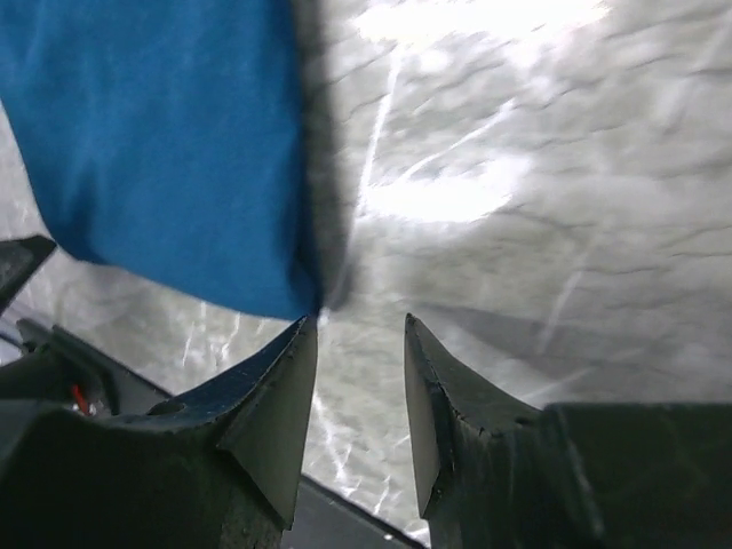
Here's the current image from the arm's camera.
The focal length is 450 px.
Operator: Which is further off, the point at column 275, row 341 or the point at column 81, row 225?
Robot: the point at column 81, row 225
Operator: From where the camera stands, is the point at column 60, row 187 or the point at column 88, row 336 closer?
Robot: the point at column 60, row 187
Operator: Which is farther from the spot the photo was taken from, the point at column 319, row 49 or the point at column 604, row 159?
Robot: the point at column 319, row 49
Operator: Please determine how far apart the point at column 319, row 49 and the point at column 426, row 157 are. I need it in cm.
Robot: 5.3 centimeters
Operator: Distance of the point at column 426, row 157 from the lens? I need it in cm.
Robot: 14.1 centimeters
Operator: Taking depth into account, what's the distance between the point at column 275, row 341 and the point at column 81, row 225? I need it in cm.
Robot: 20.8 centimeters
